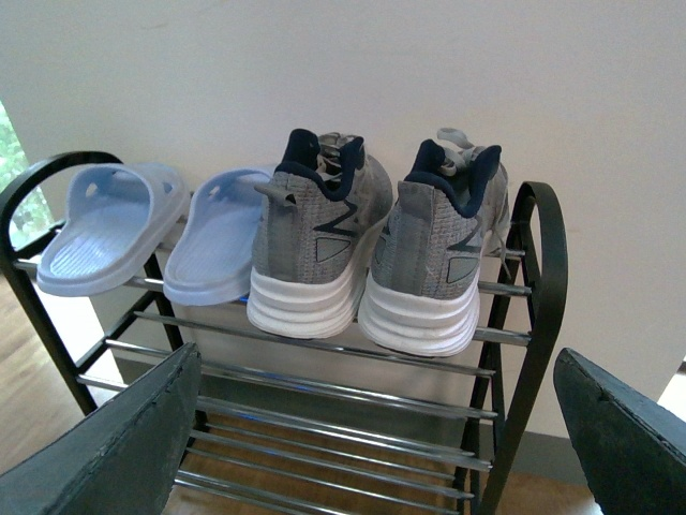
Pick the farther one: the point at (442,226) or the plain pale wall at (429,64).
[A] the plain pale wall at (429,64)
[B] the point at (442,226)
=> A
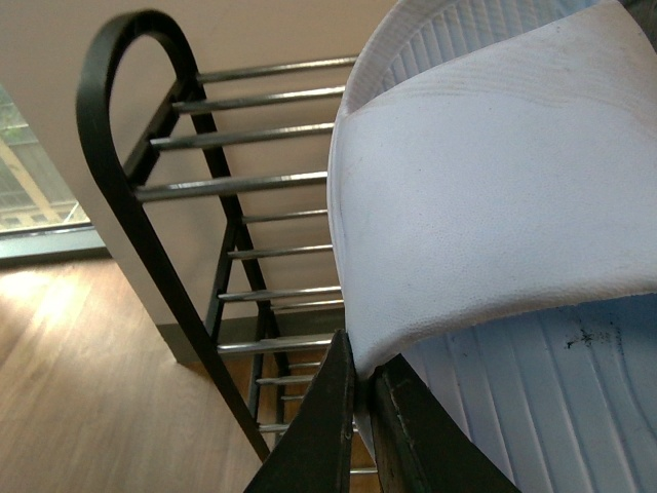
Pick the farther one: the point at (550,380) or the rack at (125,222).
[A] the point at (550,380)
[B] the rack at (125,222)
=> B
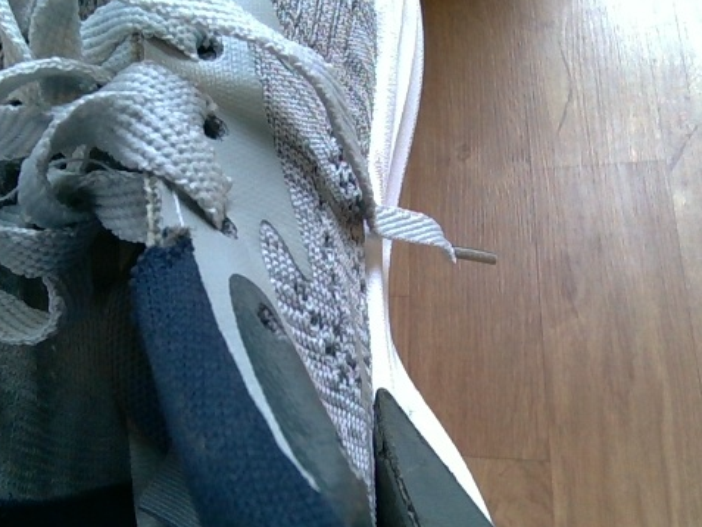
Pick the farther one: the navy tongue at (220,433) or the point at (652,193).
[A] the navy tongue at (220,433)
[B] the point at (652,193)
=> B
